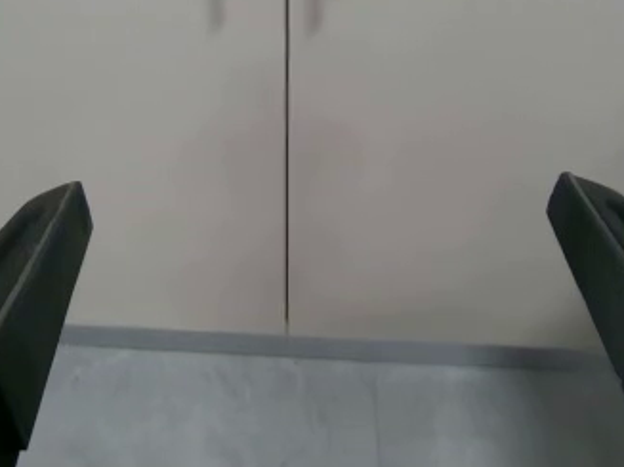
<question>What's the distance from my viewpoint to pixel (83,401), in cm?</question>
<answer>It's 87 centimetres away.</answer>
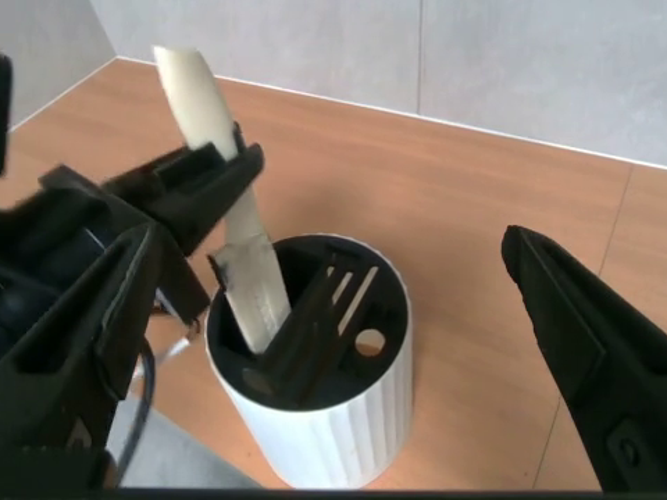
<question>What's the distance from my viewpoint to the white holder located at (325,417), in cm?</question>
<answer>It's 29 centimetres away.</answer>
